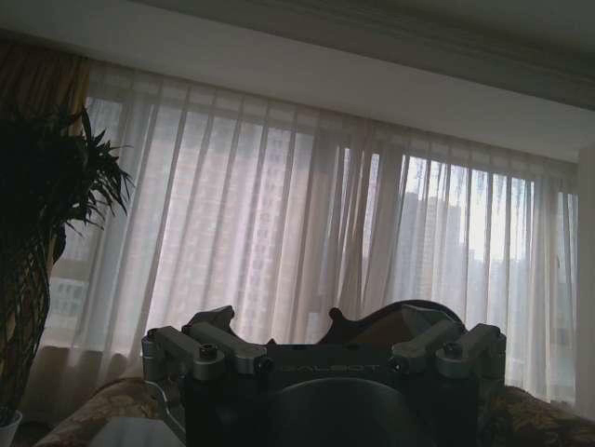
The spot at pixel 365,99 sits 228.8 cm from the camera.
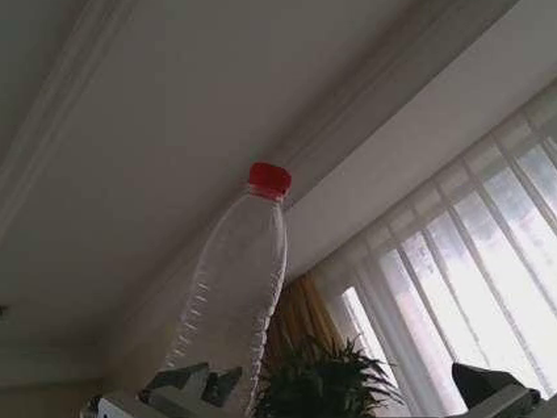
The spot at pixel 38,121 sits 189.6 cm from the camera.
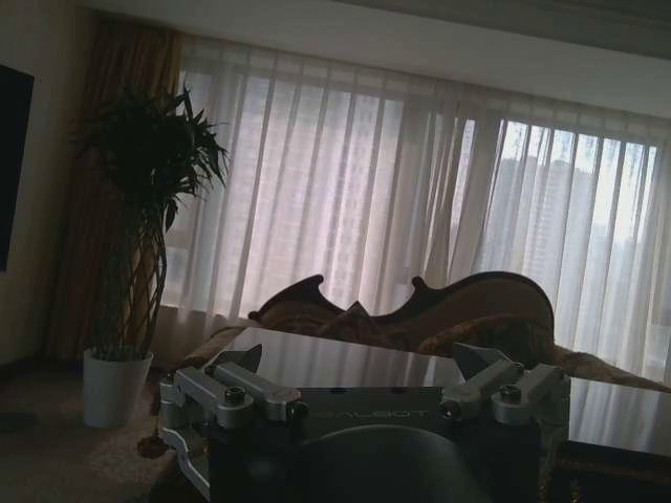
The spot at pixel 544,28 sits 198.1 cm from the camera.
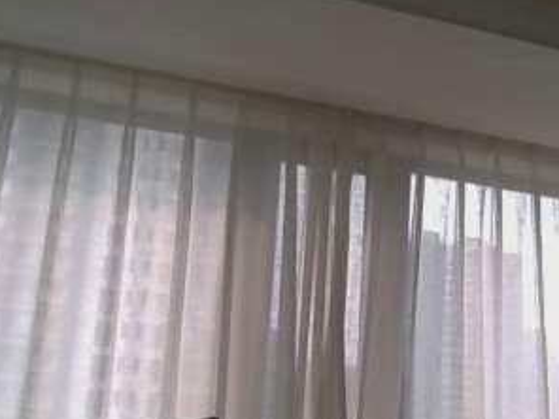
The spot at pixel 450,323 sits 273.9 cm from the camera.
